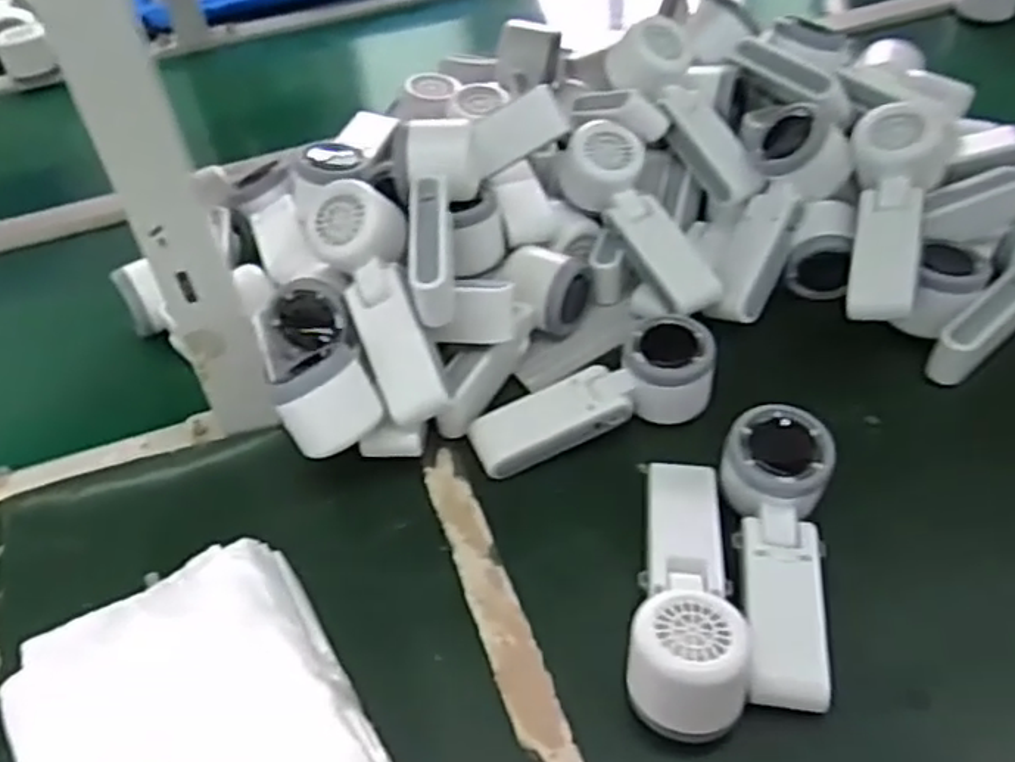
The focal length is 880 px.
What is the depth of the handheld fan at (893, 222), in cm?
61.3
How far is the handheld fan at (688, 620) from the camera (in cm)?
48.6
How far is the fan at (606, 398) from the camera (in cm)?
58.4
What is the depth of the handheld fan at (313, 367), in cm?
56.9
